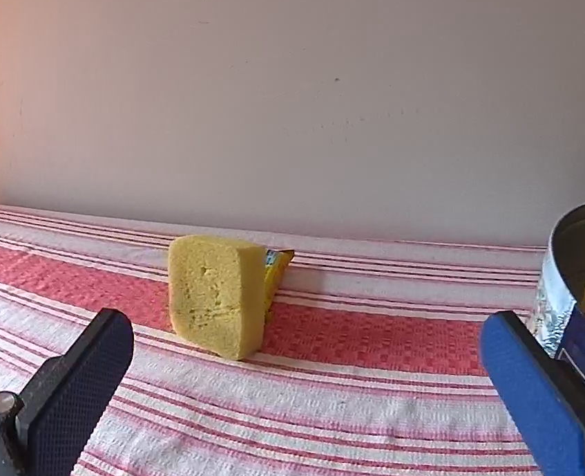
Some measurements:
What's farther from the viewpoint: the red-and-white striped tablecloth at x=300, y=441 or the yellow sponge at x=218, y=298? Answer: That's the yellow sponge.
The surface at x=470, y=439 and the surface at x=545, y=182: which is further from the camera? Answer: The surface at x=545, y=182 sits farther back.
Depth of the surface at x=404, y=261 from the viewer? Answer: Looks like 340 mm.
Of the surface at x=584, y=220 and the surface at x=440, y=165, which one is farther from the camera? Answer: Farther: the surface at x=440, y=165
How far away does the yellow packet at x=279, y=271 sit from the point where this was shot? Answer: 311 mm, roughly.
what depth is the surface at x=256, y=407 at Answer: About 215 mm from the camera.
